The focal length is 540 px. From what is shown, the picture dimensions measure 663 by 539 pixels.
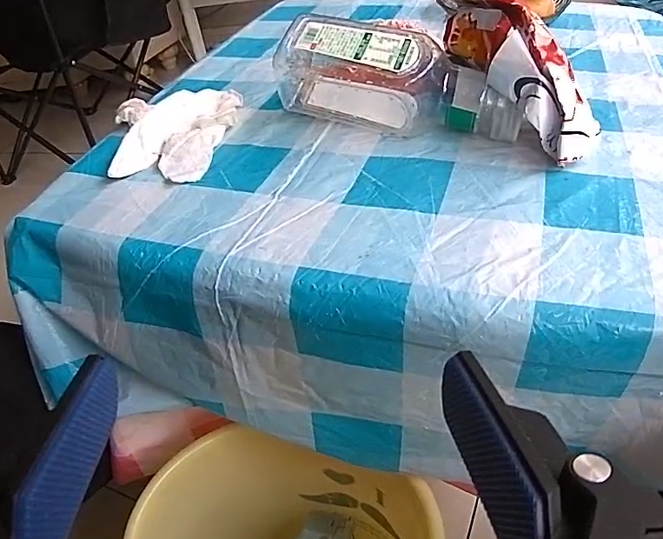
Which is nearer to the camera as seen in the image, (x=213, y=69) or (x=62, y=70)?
(x=213, y=69)

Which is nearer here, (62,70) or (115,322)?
(115,322)

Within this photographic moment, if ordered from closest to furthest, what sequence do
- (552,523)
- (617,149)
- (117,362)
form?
(552,523) → (617,149) → (117,362)

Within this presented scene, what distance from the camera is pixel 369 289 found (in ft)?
0.783

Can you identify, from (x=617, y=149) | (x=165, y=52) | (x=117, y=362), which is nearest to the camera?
(x=617, y=149)

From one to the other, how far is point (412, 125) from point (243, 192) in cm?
12.7

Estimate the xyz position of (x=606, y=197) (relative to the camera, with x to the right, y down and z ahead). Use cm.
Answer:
(15.2, -3.6, 26.5)

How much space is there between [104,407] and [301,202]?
210mm

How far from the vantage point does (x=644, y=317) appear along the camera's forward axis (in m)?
0.201

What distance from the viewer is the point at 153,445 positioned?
1.346 ft

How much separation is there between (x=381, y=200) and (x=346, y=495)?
0.285 m

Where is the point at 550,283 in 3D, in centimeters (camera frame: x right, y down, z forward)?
(9.7, 0.8, 22.3)

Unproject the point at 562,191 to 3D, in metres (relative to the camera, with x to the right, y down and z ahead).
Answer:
(0.128, -0.041, 0.274)

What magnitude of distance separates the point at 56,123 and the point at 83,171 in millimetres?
1443

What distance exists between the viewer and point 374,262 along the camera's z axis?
0.817ft

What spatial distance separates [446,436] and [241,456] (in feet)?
0.615

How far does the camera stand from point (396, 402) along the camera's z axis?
277 millimetres

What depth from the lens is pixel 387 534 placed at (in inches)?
17.81

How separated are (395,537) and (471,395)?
39.9cm

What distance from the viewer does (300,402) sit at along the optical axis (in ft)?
1.013

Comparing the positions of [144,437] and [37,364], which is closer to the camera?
[37,364]

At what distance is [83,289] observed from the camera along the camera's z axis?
30.8 centimetres

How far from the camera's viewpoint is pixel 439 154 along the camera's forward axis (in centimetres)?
32.1
